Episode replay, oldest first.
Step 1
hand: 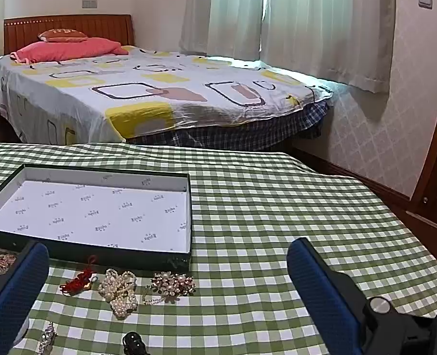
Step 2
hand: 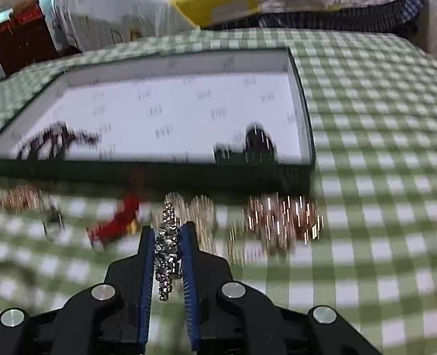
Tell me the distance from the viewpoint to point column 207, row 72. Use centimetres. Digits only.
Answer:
36.8
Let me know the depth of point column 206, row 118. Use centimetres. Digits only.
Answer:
29.6
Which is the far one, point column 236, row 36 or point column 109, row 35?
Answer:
point column 109, row 35
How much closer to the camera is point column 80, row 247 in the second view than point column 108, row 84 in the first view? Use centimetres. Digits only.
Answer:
84.2
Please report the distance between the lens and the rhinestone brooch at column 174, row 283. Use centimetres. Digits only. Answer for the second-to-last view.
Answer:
33.6
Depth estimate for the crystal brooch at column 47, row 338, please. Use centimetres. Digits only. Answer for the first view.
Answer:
23.7
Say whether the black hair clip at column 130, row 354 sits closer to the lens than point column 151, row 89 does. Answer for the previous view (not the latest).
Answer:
Yep
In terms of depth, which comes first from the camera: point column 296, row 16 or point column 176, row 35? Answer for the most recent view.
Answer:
point column 176, row 35
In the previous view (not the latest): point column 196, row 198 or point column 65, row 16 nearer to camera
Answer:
point column 196, row 198
